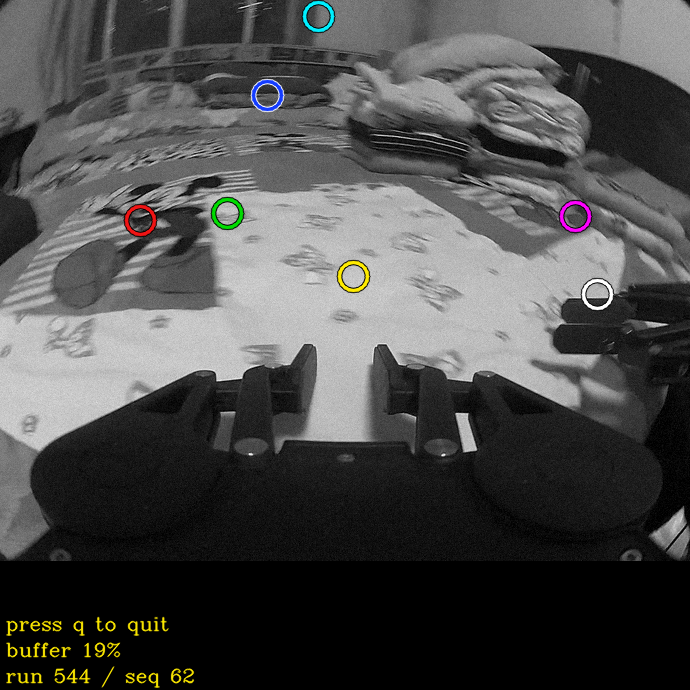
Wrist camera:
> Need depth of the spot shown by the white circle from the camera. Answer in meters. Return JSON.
{"estimate_m": 0.258}
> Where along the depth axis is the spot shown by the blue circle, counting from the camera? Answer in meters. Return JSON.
{"estimate_m": 1.109}
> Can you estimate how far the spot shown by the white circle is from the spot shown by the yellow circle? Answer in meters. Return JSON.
{"estimate_m": 0.255}
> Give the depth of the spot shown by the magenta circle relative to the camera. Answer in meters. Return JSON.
{"estimate_m": 0.480}
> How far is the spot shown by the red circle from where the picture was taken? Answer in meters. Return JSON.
{"estimate_m": 0.300}
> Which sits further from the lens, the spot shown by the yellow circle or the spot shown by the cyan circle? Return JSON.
{"estimate": "spot shown by the cyan circle"}
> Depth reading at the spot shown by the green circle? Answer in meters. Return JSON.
{"estimate_m": 0.319}
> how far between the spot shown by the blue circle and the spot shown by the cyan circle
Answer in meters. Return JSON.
{"estimate_m": 0.783}
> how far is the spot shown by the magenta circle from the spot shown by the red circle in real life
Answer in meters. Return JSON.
{"estimate_m": 0.681}
